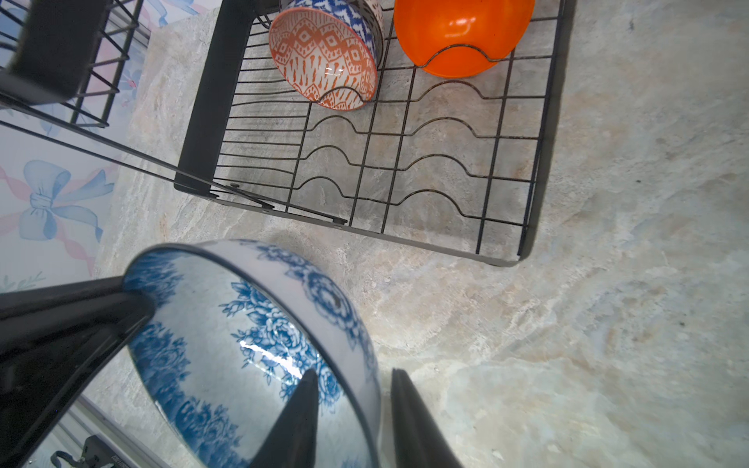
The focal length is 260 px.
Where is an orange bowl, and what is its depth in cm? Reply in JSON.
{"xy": [435, 25], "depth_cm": 25.4}
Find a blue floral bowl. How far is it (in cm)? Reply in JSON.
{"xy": [253, 320], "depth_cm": 13.8}
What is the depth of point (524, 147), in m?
0.25
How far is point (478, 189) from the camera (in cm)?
26.2
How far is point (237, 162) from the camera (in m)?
0.41
